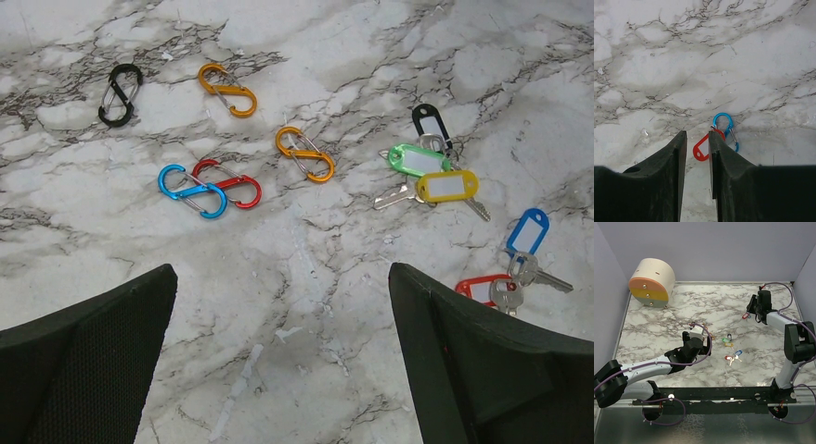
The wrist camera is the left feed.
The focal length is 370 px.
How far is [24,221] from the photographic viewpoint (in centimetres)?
23.4

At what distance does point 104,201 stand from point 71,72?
103mm

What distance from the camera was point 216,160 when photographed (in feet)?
0.855

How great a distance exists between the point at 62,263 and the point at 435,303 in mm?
231

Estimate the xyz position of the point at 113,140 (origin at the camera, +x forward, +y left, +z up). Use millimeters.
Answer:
(254, 132, 61)

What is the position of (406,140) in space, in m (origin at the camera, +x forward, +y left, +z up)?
(0.284, -0.083, 0.068)

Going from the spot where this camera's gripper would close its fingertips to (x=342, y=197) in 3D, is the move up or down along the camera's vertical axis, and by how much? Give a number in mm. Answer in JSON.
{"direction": "up", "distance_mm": 40}

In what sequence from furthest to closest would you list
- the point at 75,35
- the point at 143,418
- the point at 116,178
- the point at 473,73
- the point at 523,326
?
the point at 473,73 > the point at 75,35 > the point at 116,178 > the point at 143,418 > the point at 523,326

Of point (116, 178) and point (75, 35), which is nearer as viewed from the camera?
point (116, 178)

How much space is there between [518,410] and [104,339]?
94 mm

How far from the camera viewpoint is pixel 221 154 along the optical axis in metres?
0.262

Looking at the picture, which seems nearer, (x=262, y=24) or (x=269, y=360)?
(x=269, y=360)

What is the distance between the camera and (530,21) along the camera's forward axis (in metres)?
0.330

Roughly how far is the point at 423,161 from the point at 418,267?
0.266ft

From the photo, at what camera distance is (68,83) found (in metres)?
0.260

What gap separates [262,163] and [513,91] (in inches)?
8.91

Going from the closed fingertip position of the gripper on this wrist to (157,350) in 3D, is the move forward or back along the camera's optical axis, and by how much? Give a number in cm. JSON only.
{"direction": "back", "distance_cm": 2.1}

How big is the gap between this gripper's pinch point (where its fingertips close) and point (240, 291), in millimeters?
101

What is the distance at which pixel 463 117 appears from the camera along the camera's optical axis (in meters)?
0.296

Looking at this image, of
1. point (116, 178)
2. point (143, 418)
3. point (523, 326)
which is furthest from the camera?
point (116, 178)

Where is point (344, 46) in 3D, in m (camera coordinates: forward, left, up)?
(0.297, -0.037, 0.149)

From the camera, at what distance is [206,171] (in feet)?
0.845

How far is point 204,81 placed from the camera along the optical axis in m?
0.266

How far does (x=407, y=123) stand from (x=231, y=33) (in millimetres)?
157

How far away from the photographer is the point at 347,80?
0.951ft

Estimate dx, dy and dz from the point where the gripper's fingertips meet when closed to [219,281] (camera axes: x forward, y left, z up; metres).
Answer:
(0.092, 0.046, -0.018)
